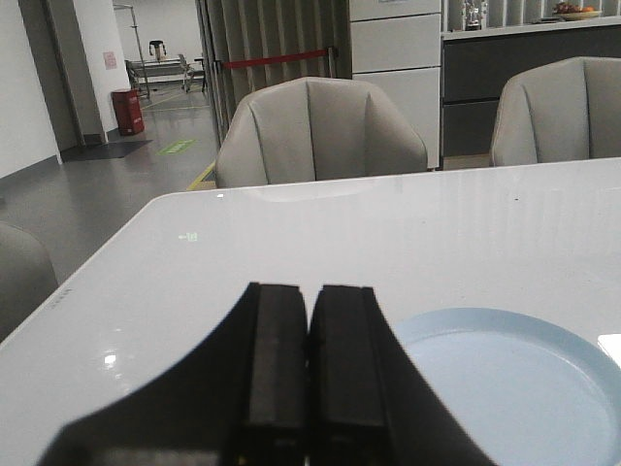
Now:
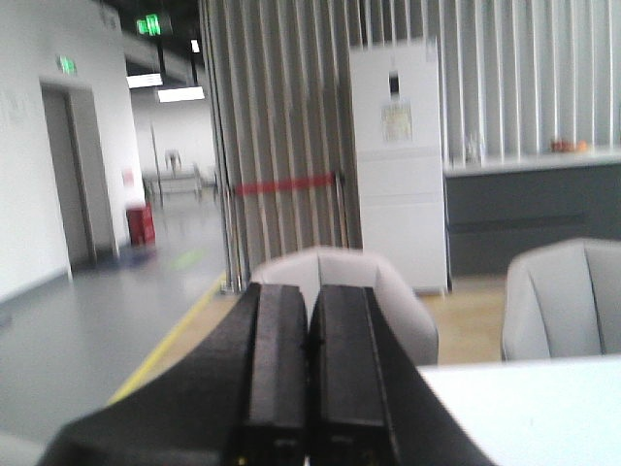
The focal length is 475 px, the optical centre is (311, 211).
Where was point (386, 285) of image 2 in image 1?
[377, 110]
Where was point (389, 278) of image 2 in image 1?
[381, 105]
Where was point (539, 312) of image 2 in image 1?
[531, 125]
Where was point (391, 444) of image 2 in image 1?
on the gripper
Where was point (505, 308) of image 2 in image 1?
[496, 121]
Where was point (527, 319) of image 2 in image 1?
[518, 130]
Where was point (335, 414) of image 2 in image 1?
on the gripper
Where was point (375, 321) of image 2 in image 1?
on the gripper
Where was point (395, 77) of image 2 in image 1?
out of view
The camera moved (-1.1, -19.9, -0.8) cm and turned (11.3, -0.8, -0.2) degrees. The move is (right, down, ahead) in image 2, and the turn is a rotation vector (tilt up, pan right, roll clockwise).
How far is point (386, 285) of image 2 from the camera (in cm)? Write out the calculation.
In image 1: (377, 110)
Lens distortion: small
With the camera's turn undone = (377, 110) rotated by (-11.3, 0.8, 0.2) degrees = (382, 205)
Shift in y = 205 - 285 = -80 px
Pixels from centre = 205 - 211 = -6 px
Depth = (focal length · move down - pixels from centre · move ahead) / shift = (475 · (-19.9) - (-6) · (-0.8)) / (-80) = (-9452.5 - 4.8) / (-80) = -9457.3 / (-80) = 118.2 cm
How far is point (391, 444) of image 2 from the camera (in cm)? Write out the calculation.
In image 1: it moves with the camera, so can't triangulate
Depth ≈ 6.8 cm
